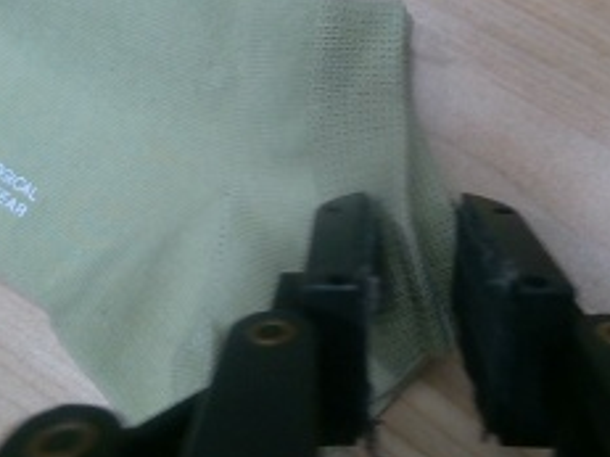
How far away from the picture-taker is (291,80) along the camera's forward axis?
12.4 cm

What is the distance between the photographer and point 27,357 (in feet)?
0.414

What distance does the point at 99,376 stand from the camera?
0.118 m

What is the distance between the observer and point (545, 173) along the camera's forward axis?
11.8cm

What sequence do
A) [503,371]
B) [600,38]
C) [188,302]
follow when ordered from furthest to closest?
[600,38] → [188,302] → [503,371]

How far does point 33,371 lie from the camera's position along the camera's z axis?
0.126 meters

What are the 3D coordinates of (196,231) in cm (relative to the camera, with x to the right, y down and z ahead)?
(-1.9, 0.0, 10.2)

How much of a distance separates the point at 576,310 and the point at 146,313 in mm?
71

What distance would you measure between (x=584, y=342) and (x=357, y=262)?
0.030 meters

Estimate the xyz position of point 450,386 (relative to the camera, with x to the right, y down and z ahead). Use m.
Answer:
(0.028, 0.030, 0.108)

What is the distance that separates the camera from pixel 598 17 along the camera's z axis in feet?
0.401

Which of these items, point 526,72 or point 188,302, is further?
point 526,72

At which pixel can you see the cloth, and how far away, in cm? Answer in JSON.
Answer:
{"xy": [125, 128], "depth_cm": 13.1}

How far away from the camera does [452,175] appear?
12.1 cm

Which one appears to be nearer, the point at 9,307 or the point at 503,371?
the point at 503,371

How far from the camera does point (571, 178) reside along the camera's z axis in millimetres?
117

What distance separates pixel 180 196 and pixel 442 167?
0.054 metres

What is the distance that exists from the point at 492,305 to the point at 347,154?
0.126 feet
